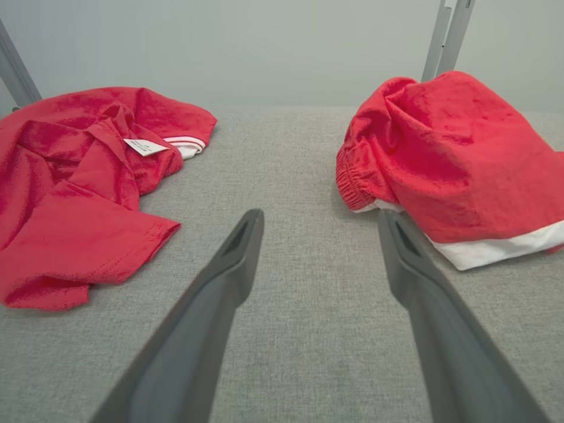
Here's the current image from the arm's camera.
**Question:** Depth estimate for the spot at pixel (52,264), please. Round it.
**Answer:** ~19 centimetres

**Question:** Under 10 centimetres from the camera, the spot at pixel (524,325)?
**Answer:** no

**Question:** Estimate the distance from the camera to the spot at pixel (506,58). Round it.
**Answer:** ~61 centimetres

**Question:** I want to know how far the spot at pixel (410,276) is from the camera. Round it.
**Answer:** ~7 centimetres

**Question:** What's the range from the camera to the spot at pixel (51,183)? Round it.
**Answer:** ~24 centimetres

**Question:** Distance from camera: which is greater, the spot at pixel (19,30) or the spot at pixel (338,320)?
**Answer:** the spot at pixel (19,30)

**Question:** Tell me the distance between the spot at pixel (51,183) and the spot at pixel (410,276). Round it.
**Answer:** ~28 centimetres

